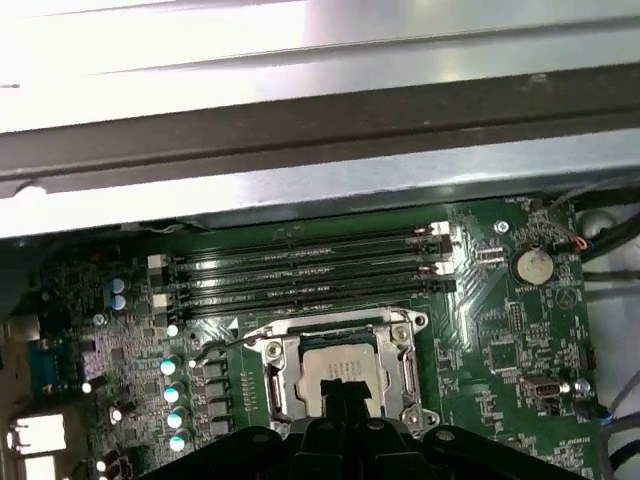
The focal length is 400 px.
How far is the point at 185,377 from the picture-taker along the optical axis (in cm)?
21.8

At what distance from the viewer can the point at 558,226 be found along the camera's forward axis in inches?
8.64

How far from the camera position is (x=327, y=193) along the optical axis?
0.072 m

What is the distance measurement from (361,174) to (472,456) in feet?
0.255

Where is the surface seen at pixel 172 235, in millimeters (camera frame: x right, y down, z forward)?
(-81, -5, 218)

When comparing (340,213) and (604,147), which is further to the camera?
(340,213)

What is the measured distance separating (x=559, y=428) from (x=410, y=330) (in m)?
0.103

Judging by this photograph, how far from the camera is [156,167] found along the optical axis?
71 mm

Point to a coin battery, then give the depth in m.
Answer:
(532, 264), 0.216 m

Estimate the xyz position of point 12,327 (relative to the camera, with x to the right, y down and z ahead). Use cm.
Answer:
(-15.1, 4.1, 19.2)

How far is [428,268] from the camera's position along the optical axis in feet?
0.702

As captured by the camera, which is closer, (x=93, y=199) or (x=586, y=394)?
(x=93, y=199)

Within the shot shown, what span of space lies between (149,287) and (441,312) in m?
0.163

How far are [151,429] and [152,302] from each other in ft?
0.232

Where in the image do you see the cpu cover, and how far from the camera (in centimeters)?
(275, 378), 21.3 centimeters

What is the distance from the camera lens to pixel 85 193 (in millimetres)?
71

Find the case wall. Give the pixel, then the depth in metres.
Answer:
[320,131], 0.071 metres

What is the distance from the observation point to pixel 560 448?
0.221 meters

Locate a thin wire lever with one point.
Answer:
(241,341)

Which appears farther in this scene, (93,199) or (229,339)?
(229,339)

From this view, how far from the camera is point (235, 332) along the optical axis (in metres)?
0.218
